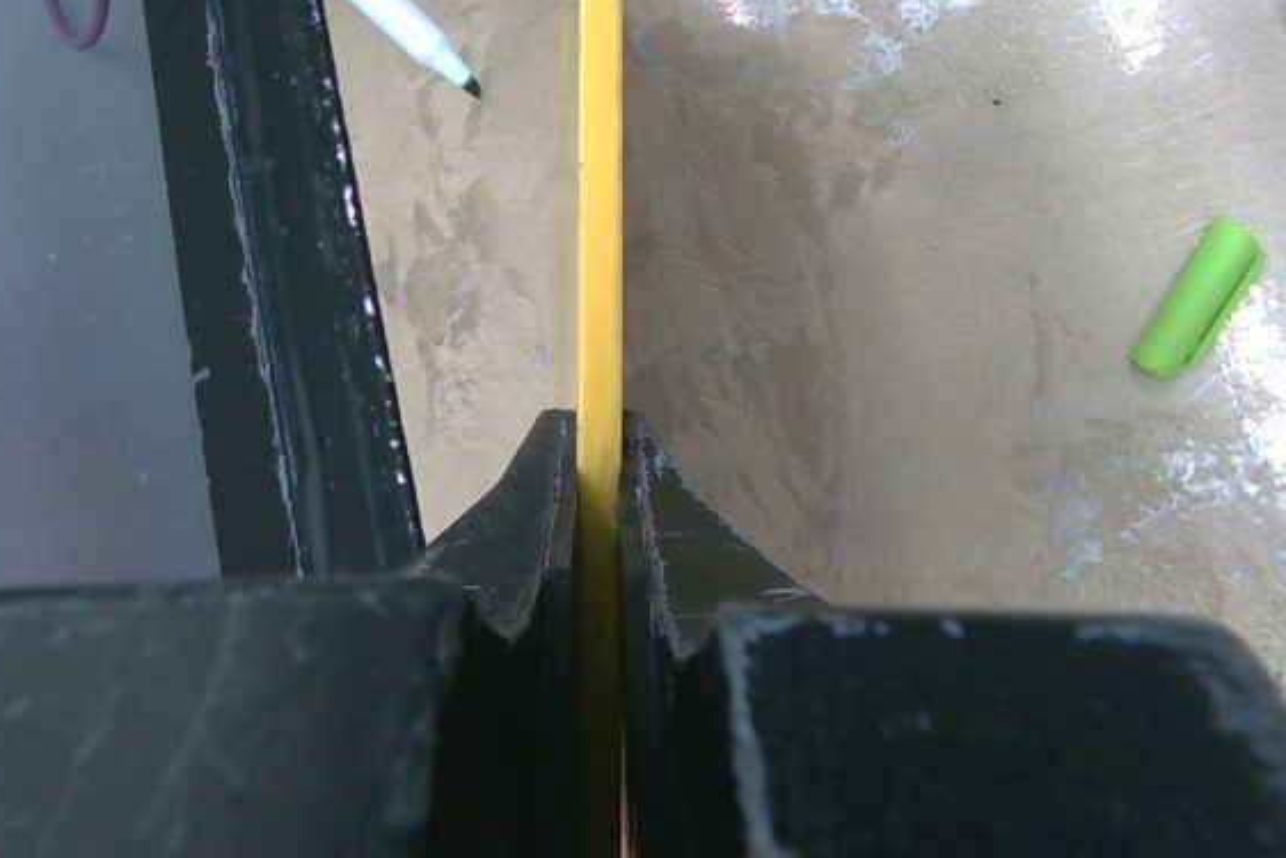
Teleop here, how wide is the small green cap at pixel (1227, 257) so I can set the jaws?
1.5 centimeters

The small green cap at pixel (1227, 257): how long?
4.0 centimeters

